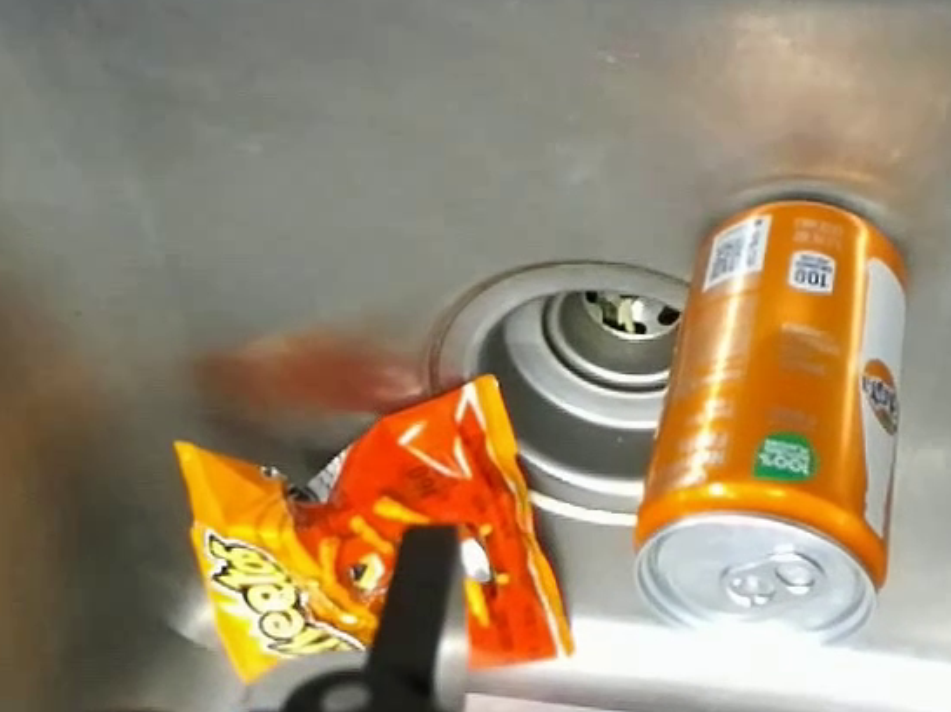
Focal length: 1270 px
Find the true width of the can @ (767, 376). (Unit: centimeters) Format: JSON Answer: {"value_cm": 5.5}
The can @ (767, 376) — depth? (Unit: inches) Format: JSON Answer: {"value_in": 11.4}
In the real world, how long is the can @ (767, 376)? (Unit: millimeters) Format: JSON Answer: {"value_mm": 109}
